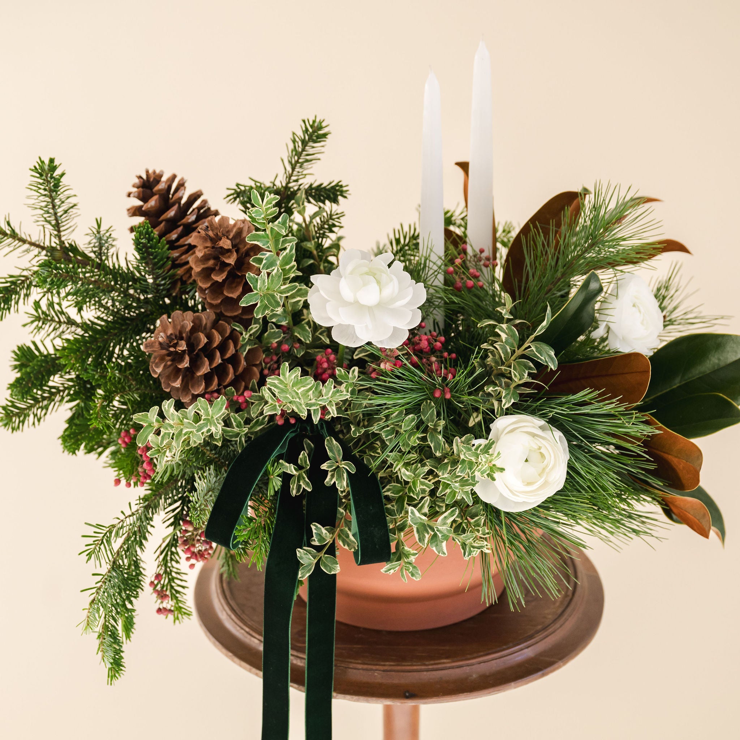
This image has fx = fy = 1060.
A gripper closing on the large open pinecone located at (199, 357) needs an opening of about 98 mm.
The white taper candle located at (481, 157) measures 20 mm across.
